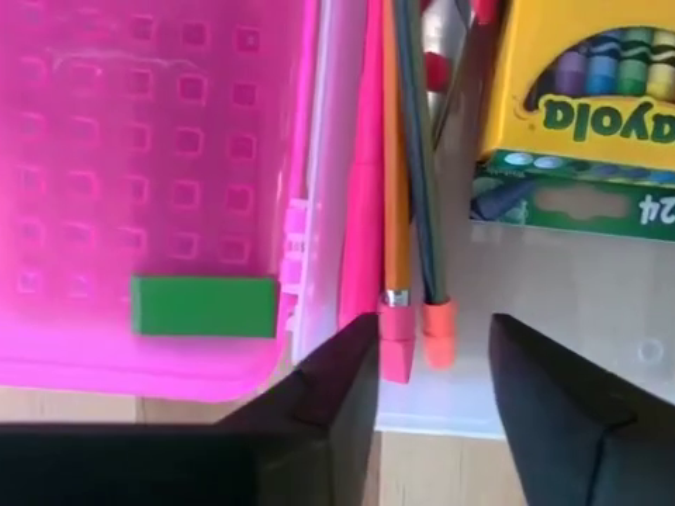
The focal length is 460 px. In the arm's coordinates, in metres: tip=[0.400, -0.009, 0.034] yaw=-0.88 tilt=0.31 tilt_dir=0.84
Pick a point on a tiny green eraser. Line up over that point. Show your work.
Tiny green eraser: at (183, 304)
Where the gripper would land: (441, 324)
Error right in the image ≈ -0.082 m
Error up in the image ≈ 0.003 m
Image right, in the arm's axes = (cos(yaw), sin(yaw)) = (cos(-0.88), sin(-0.88)) = (0.637, -0.771)
Image up, in the arm's axes = (-sin(yaw), cos(yaw)) = (0.771, 0.637)
Move = error right × image right + error up × image up = -0.082 × (0.637, -0.771) + 0.003 × (0.771, 0.637) = (-0.050, 0.065) m
Target = tip + move = (0.400, -0.009) + (-0.050, 0.065) = (0.350, 0.056) m
Length of the move = √((-0.050)² + 0.065²) = 0.082 m
Lined up before the move (within 0.02 m)? 0.082 ≥ 0.02, so no
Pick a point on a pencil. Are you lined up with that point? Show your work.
Pencil: at (395, 309)
Where the gripper would land: (441, 324)
Error right in the image ≈ -0.012 m
Error up in the image ≈ 0.004 m
Image right, in the arm's axes = (cos(yaw), sin(yaw)) = (cos(-0.88), sin(-0.88)) = (0.637, -0.771)
Image up, in the arm's axes = (-sin(yaw), cos(yaw)) = (0.771, 0.637)
Move = error right × image right + error up × image up = -0.012 × (0.637, -0.771) + 0.004 × (0.771, 0.637) = (-0.005, 0.012) m
Target = tip + move = (0.400, -0.009) + (-0.005, 0.012) = (0.395, 0.003) m
Length of the move = √((-0.005)² + 0.012²) = 0.013 m
Lined up (within 0.02 m)? 0.013 < 0.02, so yes
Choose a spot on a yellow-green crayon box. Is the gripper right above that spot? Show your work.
Yellow-green crayon box: at (633, 86)
Where the gripper would land: (441, 324)
Error right in the image ≈ 0.049 m
Error up in the image ≈ 0.062 m
Image right, in the arm's axes = (cos(yaw), sin(yaw)) = (cos(-0.88), sin(-0.88)) = (0.637, -0.771)
Image up, in the arm's axes = (-sin(yaw), cos(yaw)) = (0.771, 0.637)
Move = error right × image right + error up × image up = 0.049 × (0.637, -0.771) + 0.062 × (0.771, 0.637) = (0.079, 0.002) m
Target = tip + move = (0.400, -0.009) + (0.079, 0.002) = (0.479, -0.007) m
Length of the move = √(0.079² + 0.002²) = 0.079 m
Lined up (within 0.02 m)? 0.079 ≥ 0.02, so no
